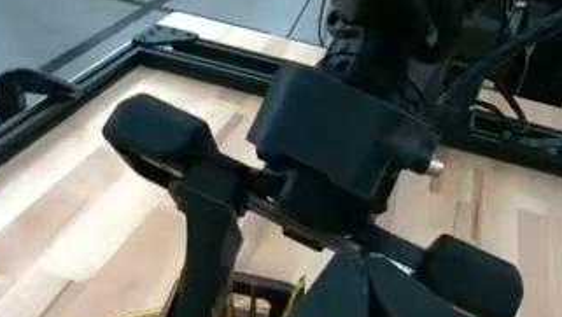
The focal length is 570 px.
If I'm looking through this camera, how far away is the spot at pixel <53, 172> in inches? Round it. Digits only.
20
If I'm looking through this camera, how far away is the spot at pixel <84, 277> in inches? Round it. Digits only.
16
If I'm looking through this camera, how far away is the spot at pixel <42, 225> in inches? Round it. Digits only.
17
